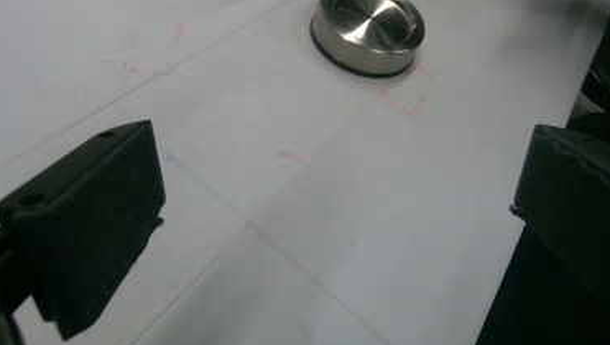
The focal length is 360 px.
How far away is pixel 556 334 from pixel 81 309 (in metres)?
0.189

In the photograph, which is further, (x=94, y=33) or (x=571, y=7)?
(x=571, y=7)

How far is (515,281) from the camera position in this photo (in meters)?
0.170

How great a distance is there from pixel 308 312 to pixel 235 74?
0.131m

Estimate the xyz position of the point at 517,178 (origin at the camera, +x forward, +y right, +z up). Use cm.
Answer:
(20.5, 12.5, -0.3)

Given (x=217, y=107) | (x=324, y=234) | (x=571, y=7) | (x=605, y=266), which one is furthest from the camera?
(x=571, y=7)

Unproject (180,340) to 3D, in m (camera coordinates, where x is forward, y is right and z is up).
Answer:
(0.130, -0.045, -0.061)

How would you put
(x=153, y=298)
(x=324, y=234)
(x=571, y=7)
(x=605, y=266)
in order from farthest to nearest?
(x=571, y=7) > (x=324, y=234) > (x=153, y=298) > (x=605, y=266)

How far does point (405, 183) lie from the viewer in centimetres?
18.7

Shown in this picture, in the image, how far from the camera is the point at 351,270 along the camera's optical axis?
0.157m

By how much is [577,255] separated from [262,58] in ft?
0.601

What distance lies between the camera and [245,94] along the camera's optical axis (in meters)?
0.194

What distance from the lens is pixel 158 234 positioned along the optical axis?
14.8 cm

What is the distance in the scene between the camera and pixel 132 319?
131 mm

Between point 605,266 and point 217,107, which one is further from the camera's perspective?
point 217,107

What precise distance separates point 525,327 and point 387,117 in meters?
0.125

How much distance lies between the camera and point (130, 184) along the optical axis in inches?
2.86

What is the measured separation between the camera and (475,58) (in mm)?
253

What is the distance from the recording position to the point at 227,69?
0.658ft

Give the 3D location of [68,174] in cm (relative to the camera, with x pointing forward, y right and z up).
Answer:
(6.3, -4.1, 0.0)

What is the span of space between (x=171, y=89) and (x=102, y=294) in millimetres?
140

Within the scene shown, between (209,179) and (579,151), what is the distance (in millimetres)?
138

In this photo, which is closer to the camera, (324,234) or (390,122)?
(324,234)
